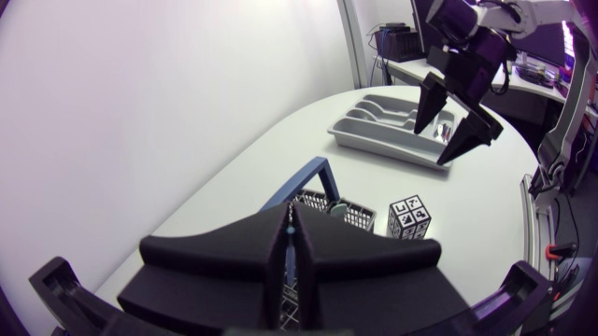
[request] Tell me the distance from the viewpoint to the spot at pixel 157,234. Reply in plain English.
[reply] The camera is separated from the spot at pixel 157,234 by 51.0 cm.
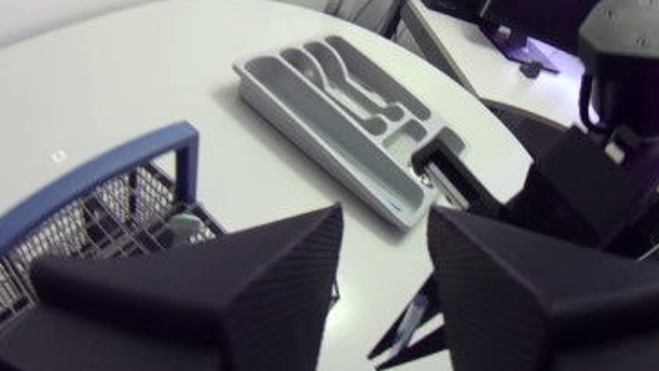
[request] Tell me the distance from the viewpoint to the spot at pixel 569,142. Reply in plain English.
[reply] The camera is separated from the spot at pixel 569,142 by 14.1 cm.
